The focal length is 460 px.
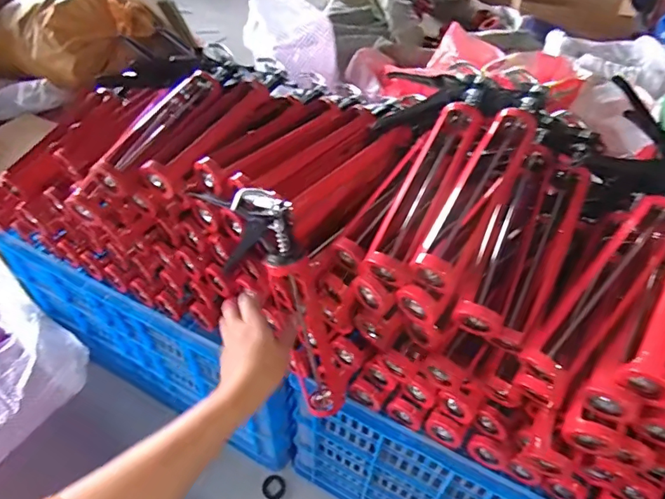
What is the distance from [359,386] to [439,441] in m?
0.132

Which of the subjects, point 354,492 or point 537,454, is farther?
point 354,492

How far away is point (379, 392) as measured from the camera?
2.126 feet

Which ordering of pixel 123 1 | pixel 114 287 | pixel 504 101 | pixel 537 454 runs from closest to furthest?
pixel 537 454 → pixel 504 101 → pixel 114 287 → pixel 123 1

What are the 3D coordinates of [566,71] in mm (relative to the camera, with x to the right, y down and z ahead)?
(530, -402, 1040)

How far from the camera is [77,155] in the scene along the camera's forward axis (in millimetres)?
743

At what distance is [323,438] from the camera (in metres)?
0.811

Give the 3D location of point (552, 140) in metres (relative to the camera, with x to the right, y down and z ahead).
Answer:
(0.292, -0.144, 0.608)

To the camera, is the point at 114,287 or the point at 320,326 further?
the point at 114,287

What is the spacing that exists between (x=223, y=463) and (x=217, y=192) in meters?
0.642

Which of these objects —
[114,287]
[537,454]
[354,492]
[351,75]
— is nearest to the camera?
[537,454]

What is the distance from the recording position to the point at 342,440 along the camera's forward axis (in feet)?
2.535

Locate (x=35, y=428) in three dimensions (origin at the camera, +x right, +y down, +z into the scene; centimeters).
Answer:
(-60.7, 36.7, 94.8)

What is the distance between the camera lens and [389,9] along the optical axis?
1.197 m

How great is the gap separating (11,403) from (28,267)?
26.7 cm

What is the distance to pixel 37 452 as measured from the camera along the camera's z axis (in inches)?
37.56

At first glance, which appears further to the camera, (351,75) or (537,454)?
(351,75)

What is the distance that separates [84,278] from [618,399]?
2.705 feet

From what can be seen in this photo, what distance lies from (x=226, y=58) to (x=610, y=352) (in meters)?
0.719

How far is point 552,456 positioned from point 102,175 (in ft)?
2.150

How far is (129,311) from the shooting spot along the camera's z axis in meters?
0.766

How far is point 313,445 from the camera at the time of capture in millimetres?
815

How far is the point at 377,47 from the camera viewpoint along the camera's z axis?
1.147 meters
